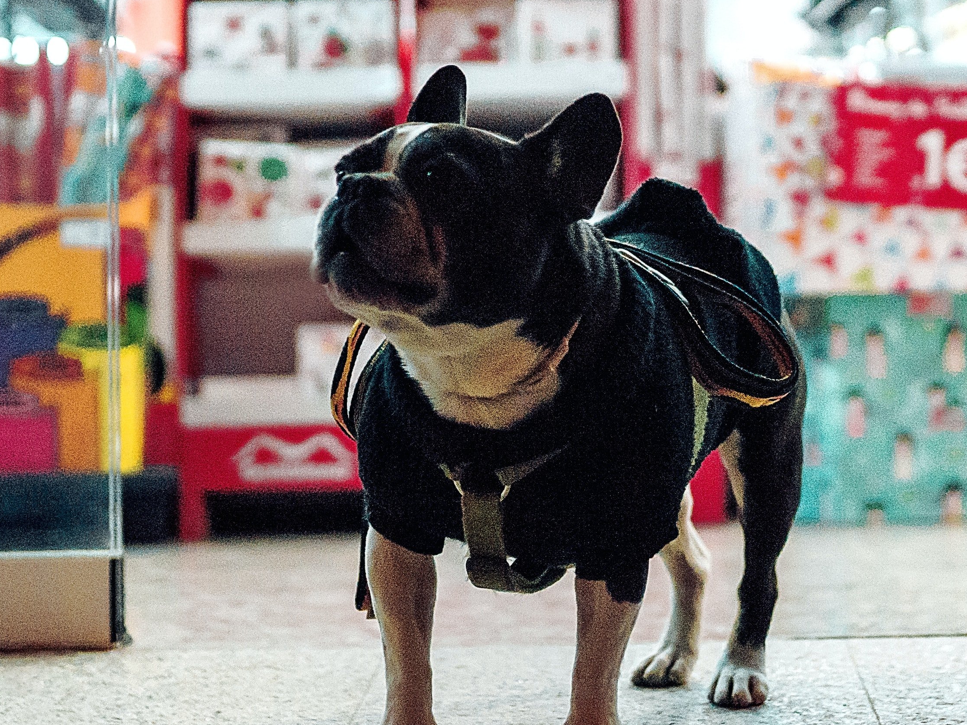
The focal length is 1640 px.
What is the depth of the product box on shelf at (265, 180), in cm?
401.2
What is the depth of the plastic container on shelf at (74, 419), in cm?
300.0
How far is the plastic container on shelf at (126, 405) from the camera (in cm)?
392.4
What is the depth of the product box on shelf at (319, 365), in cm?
399.2
